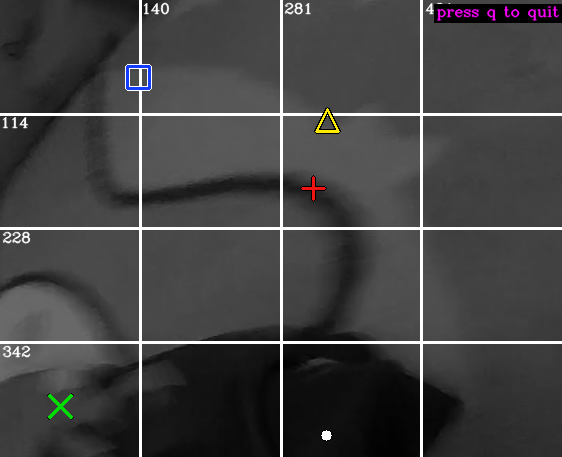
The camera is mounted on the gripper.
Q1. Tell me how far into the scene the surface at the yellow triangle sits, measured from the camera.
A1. 6.8 inches.

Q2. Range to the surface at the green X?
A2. 7.5 inches.

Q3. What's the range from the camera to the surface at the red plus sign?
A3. 6.5 inches.

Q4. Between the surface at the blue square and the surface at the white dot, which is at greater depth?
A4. The surface at the blue square.

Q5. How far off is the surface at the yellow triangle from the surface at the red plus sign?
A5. 1.1 inches.

